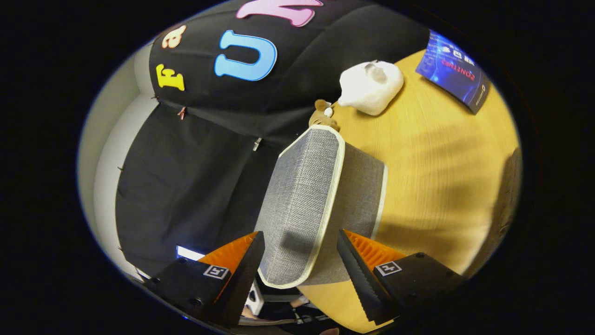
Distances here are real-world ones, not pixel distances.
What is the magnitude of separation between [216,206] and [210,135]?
619mm

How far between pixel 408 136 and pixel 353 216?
212 millimetres

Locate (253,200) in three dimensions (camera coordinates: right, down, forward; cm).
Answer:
(-33.7, 21.8, 101.7)

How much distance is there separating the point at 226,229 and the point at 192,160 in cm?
62.8

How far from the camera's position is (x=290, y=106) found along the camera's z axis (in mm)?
814

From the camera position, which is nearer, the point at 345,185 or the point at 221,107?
the point at 345,185

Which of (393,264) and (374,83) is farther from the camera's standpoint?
(374,83)

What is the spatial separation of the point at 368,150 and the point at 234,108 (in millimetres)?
957

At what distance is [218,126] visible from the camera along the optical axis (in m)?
1.032

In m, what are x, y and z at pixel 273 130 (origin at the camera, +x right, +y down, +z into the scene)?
(-0.206, -0.354, 1.052)

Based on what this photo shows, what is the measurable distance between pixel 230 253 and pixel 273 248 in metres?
0.086

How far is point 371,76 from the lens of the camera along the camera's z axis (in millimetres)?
236

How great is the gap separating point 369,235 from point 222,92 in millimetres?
1057

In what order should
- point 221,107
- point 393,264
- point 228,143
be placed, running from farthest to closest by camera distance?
1. point 228,143
2. point 221,107
3. point 393,264

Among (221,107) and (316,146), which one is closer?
(316,146)

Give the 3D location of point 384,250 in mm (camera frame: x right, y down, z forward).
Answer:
(64, 68, 92)

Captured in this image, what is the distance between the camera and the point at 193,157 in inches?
36.39

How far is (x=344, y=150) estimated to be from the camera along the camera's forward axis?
0.665 ft

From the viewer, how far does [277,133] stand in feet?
3.498

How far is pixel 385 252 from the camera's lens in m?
0.088

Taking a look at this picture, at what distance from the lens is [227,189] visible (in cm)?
97.2

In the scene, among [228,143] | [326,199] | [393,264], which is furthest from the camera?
[228,143]

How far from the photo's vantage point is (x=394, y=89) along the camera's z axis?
243 millimetres
